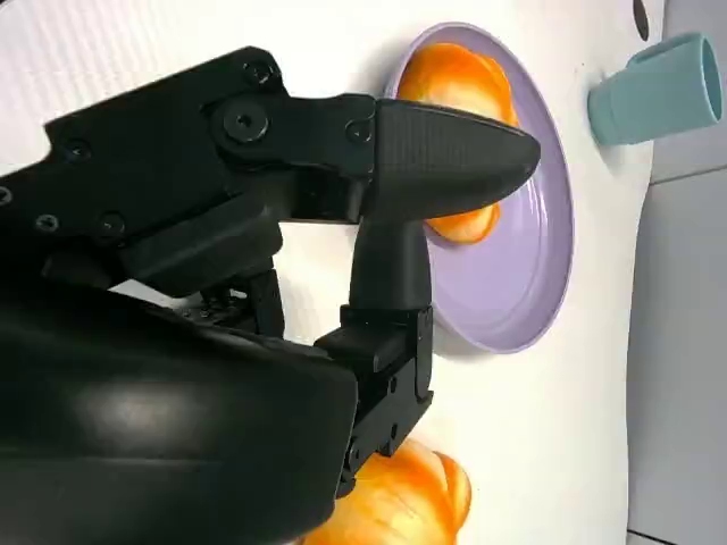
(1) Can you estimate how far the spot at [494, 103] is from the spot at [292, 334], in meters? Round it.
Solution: They're about 0.19 m apart.
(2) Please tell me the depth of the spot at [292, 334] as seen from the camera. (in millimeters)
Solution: About 211 mm.
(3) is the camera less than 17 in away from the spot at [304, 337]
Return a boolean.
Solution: True
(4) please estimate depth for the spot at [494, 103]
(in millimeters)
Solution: Close to 275 mm.
